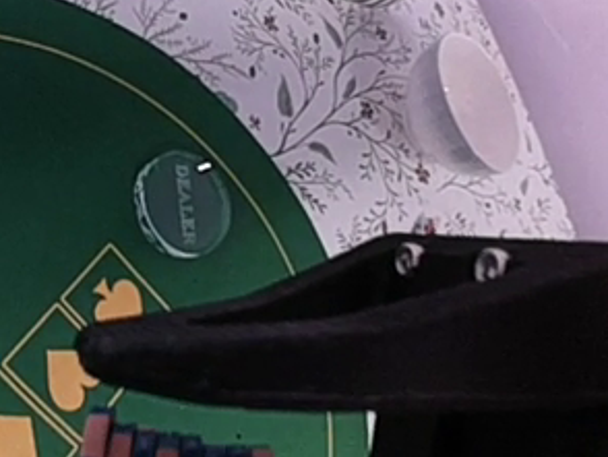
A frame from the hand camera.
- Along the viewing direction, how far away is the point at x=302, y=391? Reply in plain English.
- Somewhere near 84 mm.
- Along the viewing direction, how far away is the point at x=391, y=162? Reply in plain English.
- Somewhere near 552 mm.
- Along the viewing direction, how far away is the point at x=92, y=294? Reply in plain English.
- Somewhere near 340 mm.
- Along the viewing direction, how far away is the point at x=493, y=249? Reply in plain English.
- Somewhere near 120 mm.
